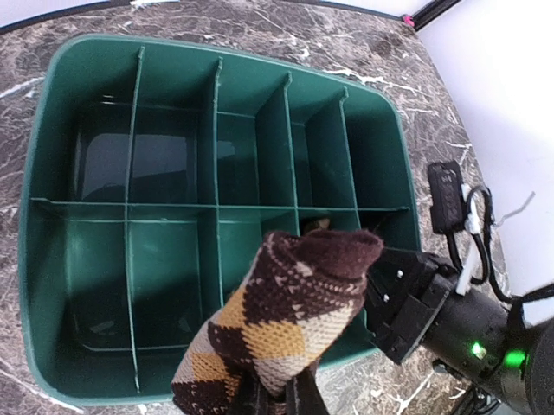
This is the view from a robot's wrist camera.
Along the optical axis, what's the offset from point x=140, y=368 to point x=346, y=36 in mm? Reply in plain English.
Point x=346, y=36 is farther by 220 millimeters.
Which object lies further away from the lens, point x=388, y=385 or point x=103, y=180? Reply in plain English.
Looks like point x=388, y=385.
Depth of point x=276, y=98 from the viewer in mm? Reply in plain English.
Estimated at 251 millimeters.
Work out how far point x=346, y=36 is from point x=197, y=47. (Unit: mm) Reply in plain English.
Roughly 306 millimeters in a straight line.
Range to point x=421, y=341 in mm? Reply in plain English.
Roughly 169 millimeters.
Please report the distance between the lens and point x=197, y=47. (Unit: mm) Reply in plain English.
Maybe 195 millimeters.
